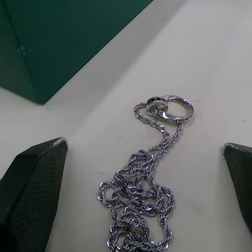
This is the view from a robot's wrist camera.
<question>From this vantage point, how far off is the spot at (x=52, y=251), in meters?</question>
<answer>It's about 0.077m away.</answer>
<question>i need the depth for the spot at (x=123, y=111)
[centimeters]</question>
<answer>Roughly 11.9cm.</answer>
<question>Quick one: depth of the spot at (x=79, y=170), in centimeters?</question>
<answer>Roughly 9.8cm.</answer>
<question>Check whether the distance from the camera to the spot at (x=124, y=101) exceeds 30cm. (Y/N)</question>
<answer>N</answer>
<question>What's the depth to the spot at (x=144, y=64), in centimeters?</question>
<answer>Close to 14.6cm.</answer>
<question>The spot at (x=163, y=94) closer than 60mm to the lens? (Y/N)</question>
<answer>N</answer>
